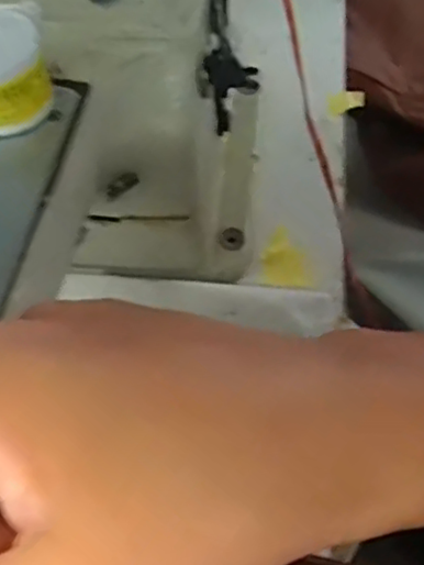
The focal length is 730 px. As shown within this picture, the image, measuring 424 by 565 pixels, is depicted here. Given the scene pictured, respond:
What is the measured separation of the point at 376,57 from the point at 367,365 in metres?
0.537

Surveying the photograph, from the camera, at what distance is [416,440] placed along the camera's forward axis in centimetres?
18.2

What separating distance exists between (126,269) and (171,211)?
5.0 cm

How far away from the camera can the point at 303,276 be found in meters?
0.422

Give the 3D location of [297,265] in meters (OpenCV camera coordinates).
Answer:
(0.050, -0.010, 0.425)

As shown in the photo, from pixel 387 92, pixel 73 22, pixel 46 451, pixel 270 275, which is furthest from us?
pixel 387 92

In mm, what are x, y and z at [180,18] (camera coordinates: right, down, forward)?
(-13, -108, 291)

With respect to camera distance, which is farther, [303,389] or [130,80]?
[130,80]

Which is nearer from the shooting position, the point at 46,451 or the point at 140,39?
the point at 46,451

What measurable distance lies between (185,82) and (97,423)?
0.607ft

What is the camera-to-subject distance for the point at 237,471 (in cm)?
16.4

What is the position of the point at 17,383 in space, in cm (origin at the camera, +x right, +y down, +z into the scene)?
(-4.0, 2.0, 16.2)

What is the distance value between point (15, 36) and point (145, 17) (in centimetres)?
5.5

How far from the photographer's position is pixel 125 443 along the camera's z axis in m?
0.162

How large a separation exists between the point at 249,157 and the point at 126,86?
158 millimetres

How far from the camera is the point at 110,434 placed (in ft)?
0.530

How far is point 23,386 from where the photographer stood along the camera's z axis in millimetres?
162

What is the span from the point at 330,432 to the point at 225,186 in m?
0.272

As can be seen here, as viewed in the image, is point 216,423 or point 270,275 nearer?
point 216,423

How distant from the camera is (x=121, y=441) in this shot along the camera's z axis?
0.162 meters

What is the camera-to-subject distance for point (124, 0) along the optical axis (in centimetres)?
28.1

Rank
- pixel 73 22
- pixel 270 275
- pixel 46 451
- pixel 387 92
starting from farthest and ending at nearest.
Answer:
1. pixel 387 92
2. pixel 270 275
3. pixel 73 22
4. pixel 46 451

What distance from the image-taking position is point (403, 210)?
658 millimetres
